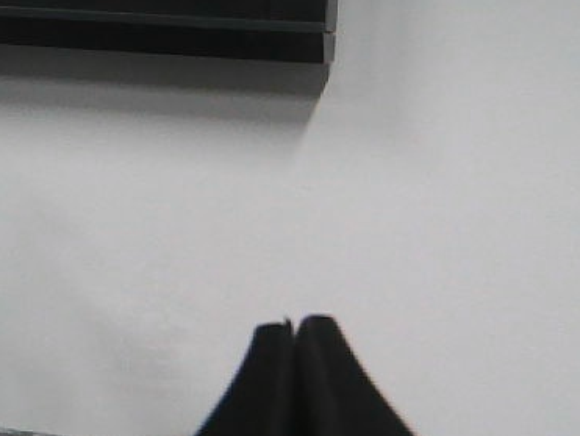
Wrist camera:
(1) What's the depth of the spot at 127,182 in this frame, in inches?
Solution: The spot at 127,182 sits about 22.4 in away.
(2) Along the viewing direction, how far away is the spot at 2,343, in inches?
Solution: Its depth is about 24.1 in.
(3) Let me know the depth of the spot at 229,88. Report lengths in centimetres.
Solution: Estimated at 54.4 cm.
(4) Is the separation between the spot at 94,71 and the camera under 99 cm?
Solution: yes
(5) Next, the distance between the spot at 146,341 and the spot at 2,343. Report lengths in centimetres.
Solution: It's about 11.6 cm.
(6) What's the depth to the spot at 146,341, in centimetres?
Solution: About 59.1 cm from the camera.
